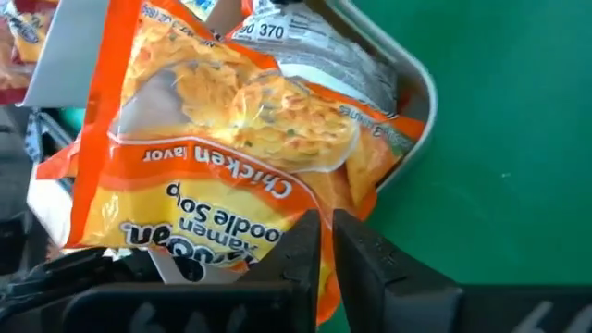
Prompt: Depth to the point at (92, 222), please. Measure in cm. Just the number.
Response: 11.4

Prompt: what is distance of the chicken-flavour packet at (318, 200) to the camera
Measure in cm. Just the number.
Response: 11.4

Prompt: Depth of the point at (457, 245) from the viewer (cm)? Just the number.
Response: 18.8

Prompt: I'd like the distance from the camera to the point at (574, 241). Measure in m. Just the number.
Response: 0.160

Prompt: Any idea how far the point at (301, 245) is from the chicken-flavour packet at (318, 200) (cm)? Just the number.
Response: 4.0

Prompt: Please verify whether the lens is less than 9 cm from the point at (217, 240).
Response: no

